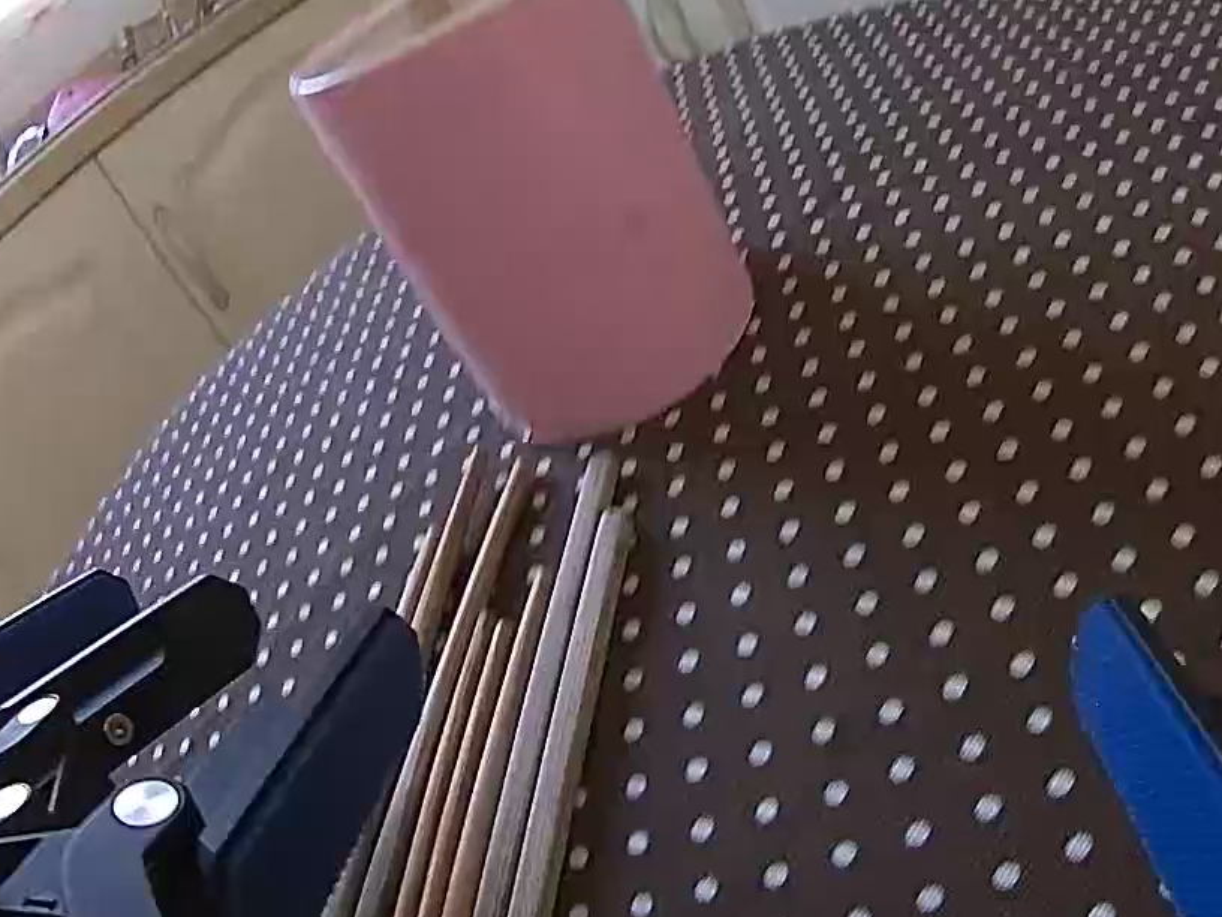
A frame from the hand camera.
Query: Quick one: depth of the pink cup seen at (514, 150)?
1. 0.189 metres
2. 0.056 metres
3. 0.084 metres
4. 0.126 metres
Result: 1
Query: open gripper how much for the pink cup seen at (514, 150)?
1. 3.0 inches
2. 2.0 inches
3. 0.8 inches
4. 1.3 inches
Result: 1
